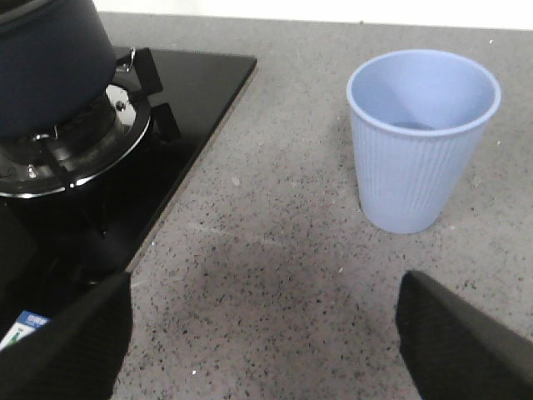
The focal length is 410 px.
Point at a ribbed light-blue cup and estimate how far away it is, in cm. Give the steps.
Location: (422, 104)
Edge pixels: (362, 207), (445, 52)
Size in pixels = √((445 − 362)² + (207 − 52)²) = 176 px
Physical size ≈ 11.4 cm
Distance from the camera = focal length × physical size ÷ size in pixels = 410 × 11.4 ÷ 176 = 26.6 cm
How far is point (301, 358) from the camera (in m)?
0.246
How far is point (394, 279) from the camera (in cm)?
27.2
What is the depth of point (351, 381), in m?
0.234
